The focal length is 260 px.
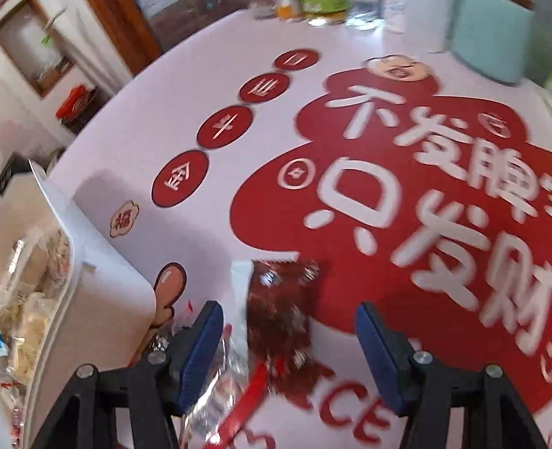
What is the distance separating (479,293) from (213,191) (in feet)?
0.696

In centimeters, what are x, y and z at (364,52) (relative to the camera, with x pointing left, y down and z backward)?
(-10.7, -21.9, -26.5)

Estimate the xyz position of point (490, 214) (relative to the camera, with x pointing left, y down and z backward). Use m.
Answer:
(-0.161, -0.010, -0.149)

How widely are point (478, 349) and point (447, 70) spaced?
0.303m

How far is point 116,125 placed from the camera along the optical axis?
1.019ft

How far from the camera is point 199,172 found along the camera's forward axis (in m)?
0.222

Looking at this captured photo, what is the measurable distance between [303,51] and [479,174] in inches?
10.08

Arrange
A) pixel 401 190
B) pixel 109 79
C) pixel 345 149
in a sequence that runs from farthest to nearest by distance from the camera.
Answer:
pixel 109 79, pixel 345 149, pixel 401 190

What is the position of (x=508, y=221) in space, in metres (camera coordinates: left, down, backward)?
(-0.178, -0.005, -0.142)

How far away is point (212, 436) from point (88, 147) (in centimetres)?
39.6

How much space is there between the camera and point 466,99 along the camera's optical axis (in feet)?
0.665

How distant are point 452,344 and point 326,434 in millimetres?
94

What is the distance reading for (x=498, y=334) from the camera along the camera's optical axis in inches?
4.46

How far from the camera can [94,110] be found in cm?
94.2

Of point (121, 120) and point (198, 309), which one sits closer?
point (198, 309)

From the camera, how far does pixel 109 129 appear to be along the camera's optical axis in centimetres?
31.2

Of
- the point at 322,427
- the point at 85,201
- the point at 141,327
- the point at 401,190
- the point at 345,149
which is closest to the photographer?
the point at 322,427

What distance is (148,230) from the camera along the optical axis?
207mm

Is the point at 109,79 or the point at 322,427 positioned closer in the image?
the point at 322,427

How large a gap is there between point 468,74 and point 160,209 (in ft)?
1.248

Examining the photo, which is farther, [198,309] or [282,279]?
[198,309]

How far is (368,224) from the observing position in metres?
0.168

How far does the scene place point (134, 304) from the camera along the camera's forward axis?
0.142m
